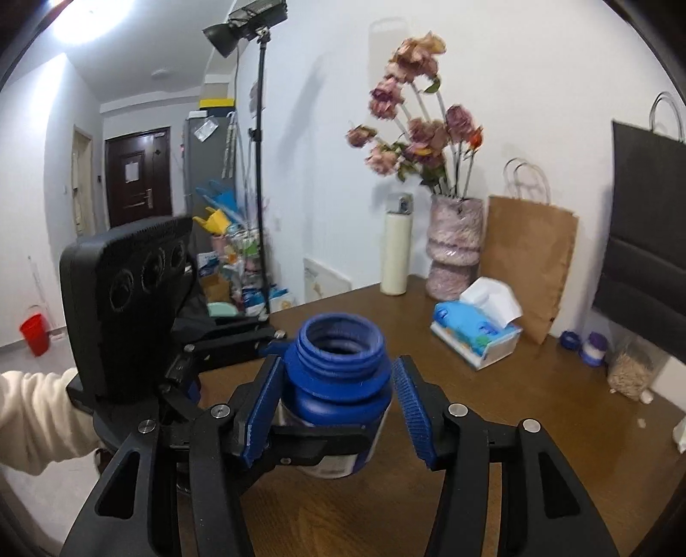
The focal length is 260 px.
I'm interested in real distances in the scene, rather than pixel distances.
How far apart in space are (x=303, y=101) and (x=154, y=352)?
1.341 m

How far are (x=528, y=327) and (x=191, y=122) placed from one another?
9.171 feet

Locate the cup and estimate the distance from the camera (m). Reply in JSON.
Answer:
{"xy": [339, 381], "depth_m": 0.109}

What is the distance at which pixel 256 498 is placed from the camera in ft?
0.597

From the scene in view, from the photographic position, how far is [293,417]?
0.112 m

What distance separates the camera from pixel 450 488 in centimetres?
4.7

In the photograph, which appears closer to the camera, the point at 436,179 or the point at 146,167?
the point at 436,179

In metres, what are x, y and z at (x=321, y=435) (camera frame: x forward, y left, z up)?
(0.099, 0.008, -0.062)

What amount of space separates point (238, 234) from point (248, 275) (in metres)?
0.314

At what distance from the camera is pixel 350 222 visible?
0.991 m

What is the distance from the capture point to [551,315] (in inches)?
15.08

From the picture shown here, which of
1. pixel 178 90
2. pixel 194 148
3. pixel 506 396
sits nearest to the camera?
pixel 506 396

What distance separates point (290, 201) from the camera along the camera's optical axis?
4.579 feet

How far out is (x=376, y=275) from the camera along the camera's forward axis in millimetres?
936

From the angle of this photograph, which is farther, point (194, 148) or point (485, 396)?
point (194, 148)

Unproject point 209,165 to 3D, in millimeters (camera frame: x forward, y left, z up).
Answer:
(2104, 1244, 1191)

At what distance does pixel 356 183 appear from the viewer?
899 mm

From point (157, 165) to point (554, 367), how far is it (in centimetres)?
435.3
